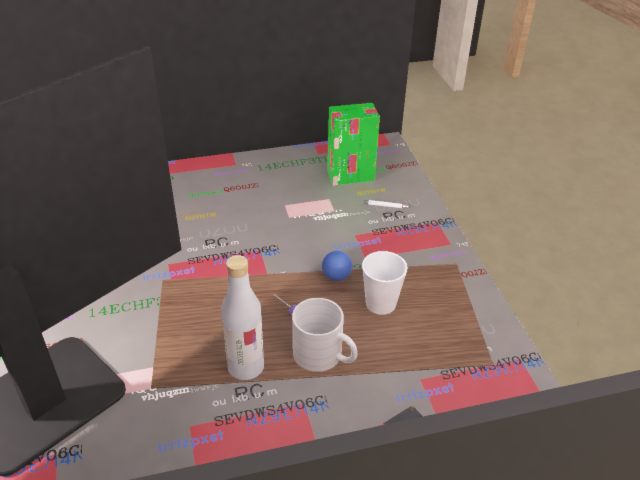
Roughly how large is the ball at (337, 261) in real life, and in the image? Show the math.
Physical size: about 5.3 cm
Opposite edges: (337, 251), (337, 280)
Apparent size = 280 - 251 = 29 px
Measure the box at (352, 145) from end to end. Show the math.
Physical size: about 17.2 cm
Opposite edges: (352, 182), (354, 104)
Apparent size = sqrt((354 - 352)^2 + (182 - 104)^2) = 78 px
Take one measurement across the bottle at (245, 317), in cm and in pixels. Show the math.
Physical size: about 5.8 cm
Opposite edges: (222, 319), (260, 316)
Apparent size = sqrt((260 - 222)^2 + (319 - 316)^2) = 38 px
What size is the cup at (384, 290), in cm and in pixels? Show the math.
Physical size: about 11.1 cm
Opposite edges: (384, 251), (384, 314)
Apparent size = 314 - 251 = 63 px
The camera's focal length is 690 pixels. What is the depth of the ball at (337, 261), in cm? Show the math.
Depth = focal length * physical size / apparent size = 690 * 5.3 / 29 = 126.1 cm
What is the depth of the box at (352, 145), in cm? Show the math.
Depth = focal length * physical size / apparent size = 690 * 17.2 / 78 = 152.2 cm
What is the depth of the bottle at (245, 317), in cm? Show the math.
Depth = focal length * physical size / apparent size = 690 * 5.8 / 38 = 105.3 cm
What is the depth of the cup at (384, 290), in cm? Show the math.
Depth = focal length * physical size / apparent size = 690 * 11.1 / 63 = 121.6 cm
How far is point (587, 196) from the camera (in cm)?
293.1
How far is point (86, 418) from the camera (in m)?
1.046
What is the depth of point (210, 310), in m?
1.231
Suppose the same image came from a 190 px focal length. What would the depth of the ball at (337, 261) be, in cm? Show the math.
Depth = focal length * physical size / apparent size = 190 * 5.3 / 29 = 34.7 cm
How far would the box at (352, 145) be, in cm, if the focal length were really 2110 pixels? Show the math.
Depth = focal length * physical size / apparent size = 2110 * 17.2 / 78 = 465.3 cm
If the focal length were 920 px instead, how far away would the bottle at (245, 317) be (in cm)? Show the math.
Depth = focal length * physical size / apparent size = 920 * 5.8 / 38 = 140.4 cm
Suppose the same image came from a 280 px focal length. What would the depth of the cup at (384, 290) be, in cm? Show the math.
Depth = focal length * physical size / apparent size = 280 * 11.1 / 63 = 49.3 cm
